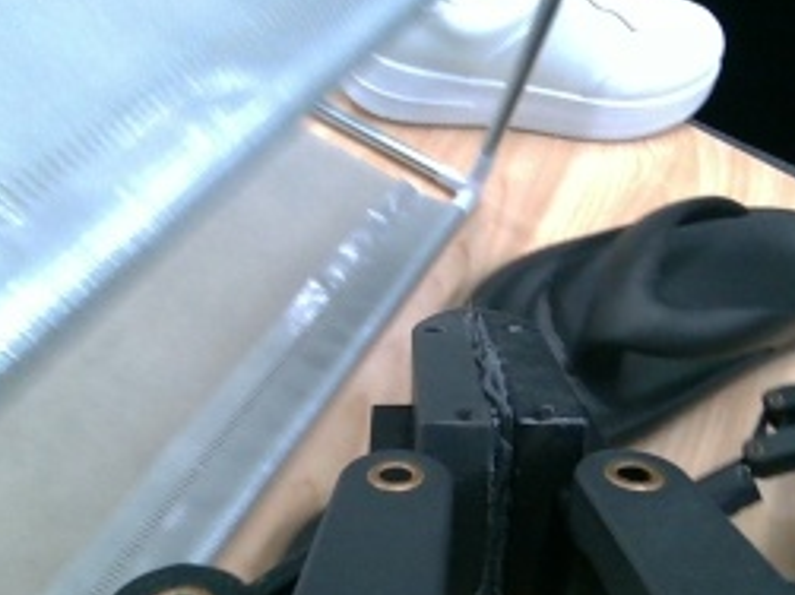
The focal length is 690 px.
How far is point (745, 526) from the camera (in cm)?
32.9
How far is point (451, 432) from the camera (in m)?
0.080
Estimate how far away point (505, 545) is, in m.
0.084
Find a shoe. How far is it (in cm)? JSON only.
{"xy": [622, 77], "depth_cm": 43.1}
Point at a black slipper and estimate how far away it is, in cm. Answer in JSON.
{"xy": [666, 302], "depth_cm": 31.4}
